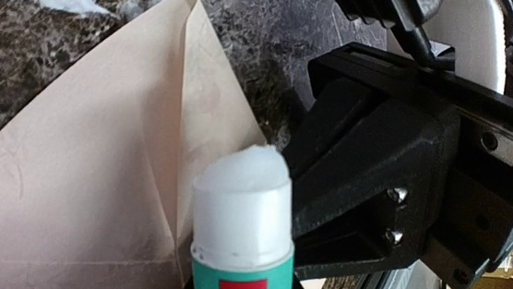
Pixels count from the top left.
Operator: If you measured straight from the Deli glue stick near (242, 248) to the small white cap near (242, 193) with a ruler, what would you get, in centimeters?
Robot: 1.1 cm.
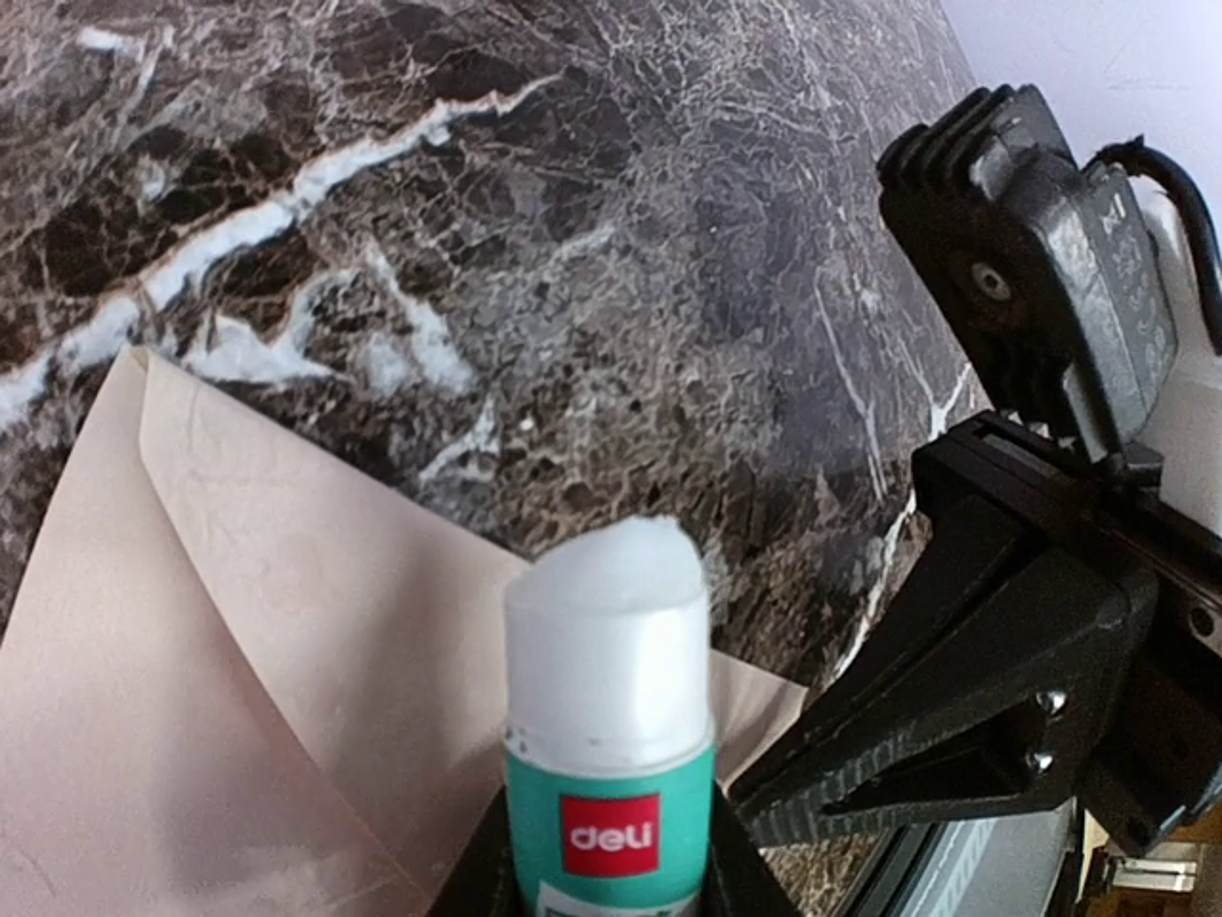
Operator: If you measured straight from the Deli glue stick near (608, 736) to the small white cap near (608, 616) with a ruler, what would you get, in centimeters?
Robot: 1.2 cm.
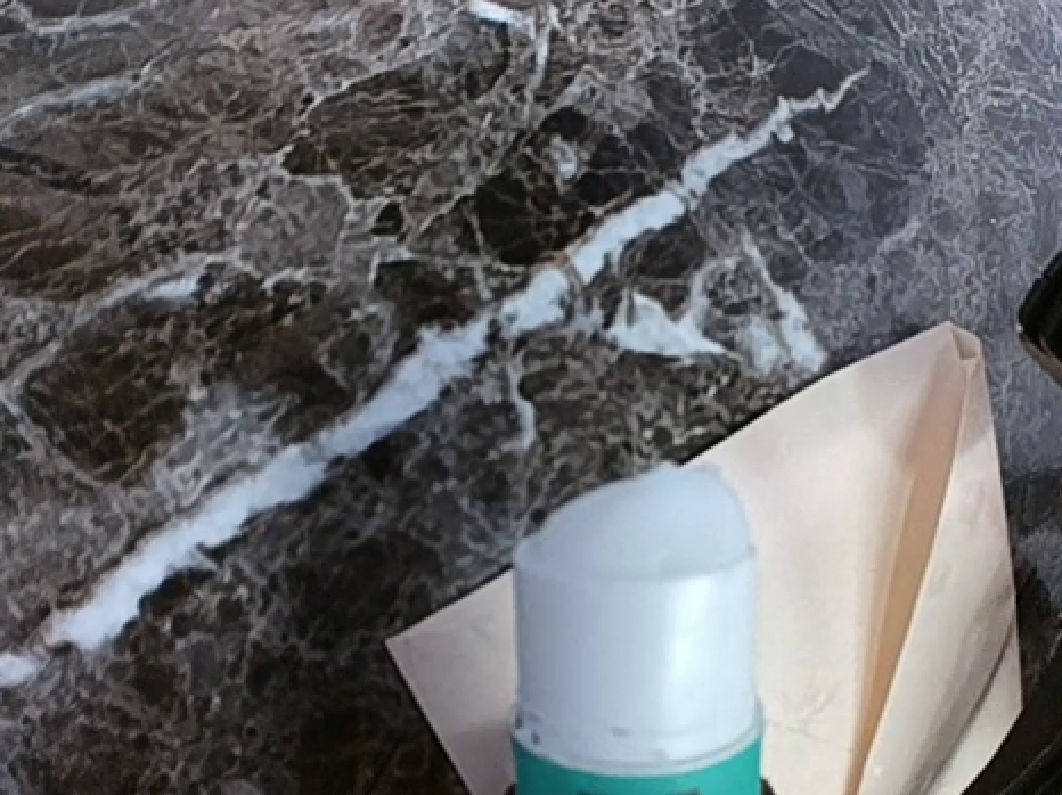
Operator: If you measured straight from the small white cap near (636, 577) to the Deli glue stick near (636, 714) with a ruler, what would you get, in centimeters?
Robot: 1.1 cm.
